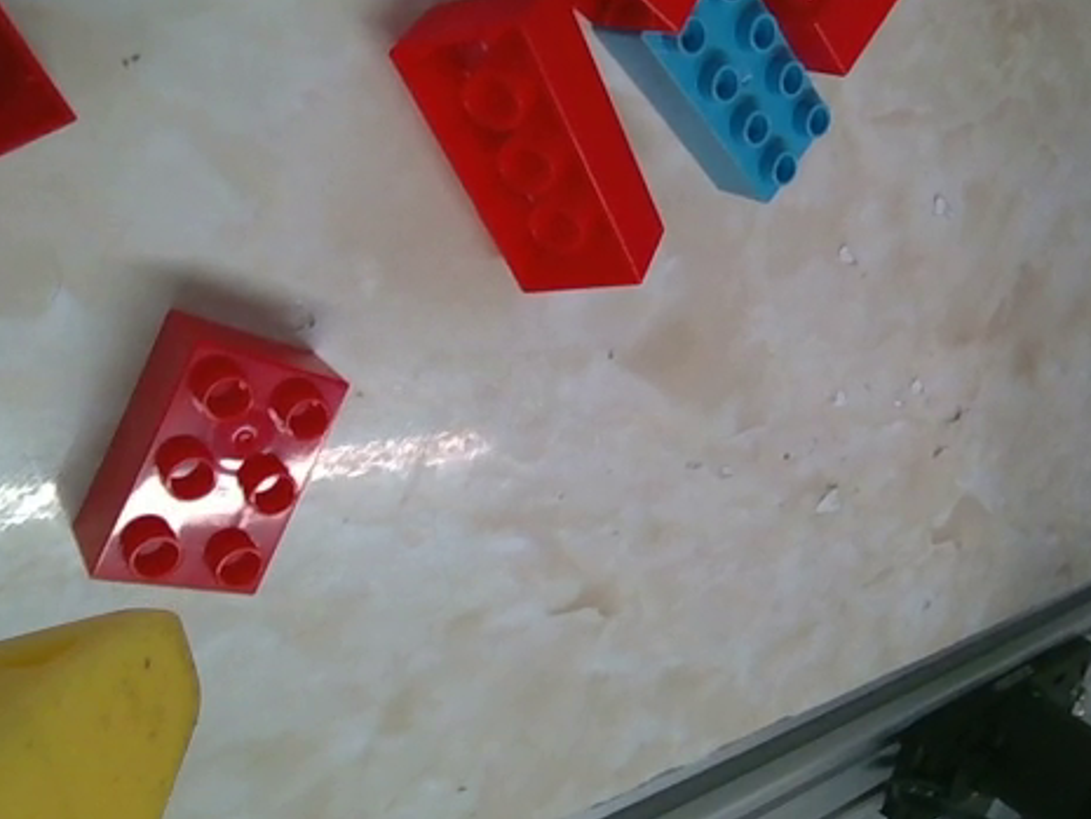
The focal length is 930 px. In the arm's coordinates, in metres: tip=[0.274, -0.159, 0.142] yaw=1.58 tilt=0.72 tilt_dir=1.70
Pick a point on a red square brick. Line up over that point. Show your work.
Red square brick: at (209, 451)
Where the gripper would land: (257, 342)
Offset right in the image ≈ -0.012 m
Offset up in the image ≈ -0.018 m
Image right, in the arm's axes = (cos(yaw), sin(yaw)) = (cos(1.58), sin(1.58)) = (-0.009, 1.000)
Image up, in the arm's axes = (-sin(yaw), cos(yaw)) = (-1.000, -0.009)
Move = offset right × image right + offset up × image up = -0.012 × (-0.009, 1.000) + (-0.018) × (-1.000, -0.009) = (0.018, -0.012) m
New position = tip + move = (0.274, -0.159) + (0.018, -0.012) = (0.292, -0.171) m
Distance to move = √(0.018² + (-0.012)²) = 0.022 m
Lined up to begin with (within 0.02 m)? 0.022 ≥ 0.02, so no
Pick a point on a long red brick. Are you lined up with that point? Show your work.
Long red brick: at (526, 134)
Where the gripper would land: (257, 342)
Offset right in the image ≈ 0.056 m
Offset up in the image ≈ 0.033 m
Image right, in the arm's axes = (cos(yaw), sin(yaw)) = (cos(1.58), sin(1.58)) = (-0.009, 1.000)
Image up, in the arm's axes = (-sin(yaw), cos(yaw)) = (-1.000, -0.009)
Move = offset right × image right + offset up × image up = 0.056 × (-0.009, 1.000) + 0.033 × (-1.000, -0.009) = (-0.034, 0.056) m
New position = tip + move = (0.274, -0.159) + (-0.034, 0.056) = (0.240, -0.103) m
Distance to move = √((-0.034)² + 0.056²) = 0.066 m
Lined up (within 0.02 m)? 0.066 ≥ 0.02, so no
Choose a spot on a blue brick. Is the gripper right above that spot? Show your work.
Blue brick: at (737, 76)
Where the gripper would land: (257, 342)
Offset right in the image ≈ 0.114 m
Offset up in the image ≈ 0.042 m
Image right, in the arm's axes = (cos(yaw), sin(yaw)) = (cos(1.58), sin(1.58)) = (-0.009, 1.000)
Image up, in the arm's axes = (-sin(yaw), cos(yaw)) = (-1.000, -0.009)
Move = offset right × image right + offset up × image up = 0.114 × (-0.009, 1.000) + 0.042 × (-1.000, -0.009) = (-0.043, 0.114) m
New position = tip + move = (0.274, -0.159) + (-0.043, 0.114) = (0.231, -0.045) m
Distance to move = √((-0.043)² + 0.114²) = 0.122 m
Lined up (within 0.02 m)? 0.122 ≥ 0.02, so no
